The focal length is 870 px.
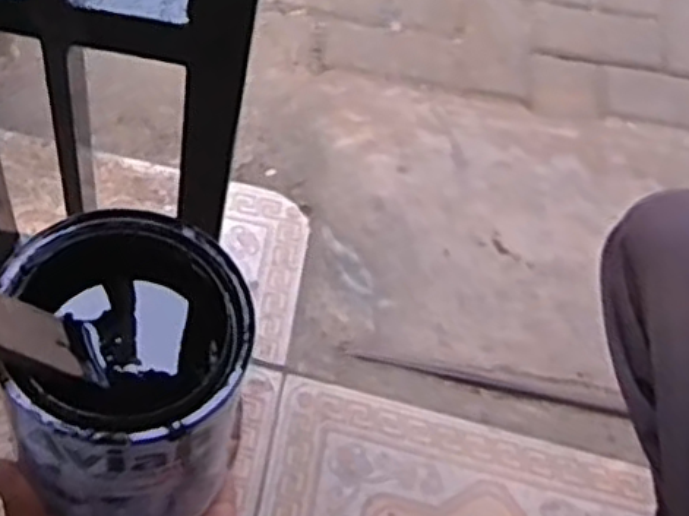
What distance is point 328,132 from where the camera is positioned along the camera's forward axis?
1244 mm

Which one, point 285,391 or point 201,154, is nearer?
point 201,154

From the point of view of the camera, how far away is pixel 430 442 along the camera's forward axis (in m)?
0.865

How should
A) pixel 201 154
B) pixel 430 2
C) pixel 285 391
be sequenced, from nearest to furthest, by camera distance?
pixel 201 154
pixel 285 391
pixel 430 2

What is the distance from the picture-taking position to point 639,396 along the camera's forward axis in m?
0.648

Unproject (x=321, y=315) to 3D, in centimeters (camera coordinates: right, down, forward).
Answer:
(-2.7, 5.6, 90.4)

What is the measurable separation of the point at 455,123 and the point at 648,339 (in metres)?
0.727

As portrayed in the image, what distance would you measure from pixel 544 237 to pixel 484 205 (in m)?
0.085

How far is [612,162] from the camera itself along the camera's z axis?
130.8cm

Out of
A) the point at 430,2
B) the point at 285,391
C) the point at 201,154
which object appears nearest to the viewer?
the point at 201,154

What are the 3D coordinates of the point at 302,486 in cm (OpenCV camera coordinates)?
(-4.2, 20.4, 81.9)

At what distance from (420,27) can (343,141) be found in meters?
0.301

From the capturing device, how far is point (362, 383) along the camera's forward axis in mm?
872

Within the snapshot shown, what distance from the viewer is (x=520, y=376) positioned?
92.7 cm

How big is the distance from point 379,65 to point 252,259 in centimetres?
56.3

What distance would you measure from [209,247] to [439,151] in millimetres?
904

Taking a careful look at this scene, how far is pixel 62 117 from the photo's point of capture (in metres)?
0.545

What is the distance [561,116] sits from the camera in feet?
4.469

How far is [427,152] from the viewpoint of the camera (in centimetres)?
122.6

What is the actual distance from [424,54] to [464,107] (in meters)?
0.115

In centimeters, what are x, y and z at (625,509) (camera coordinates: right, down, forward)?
(24.1, 22.0, 86.8)

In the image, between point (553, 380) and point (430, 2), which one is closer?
point (553, 380)
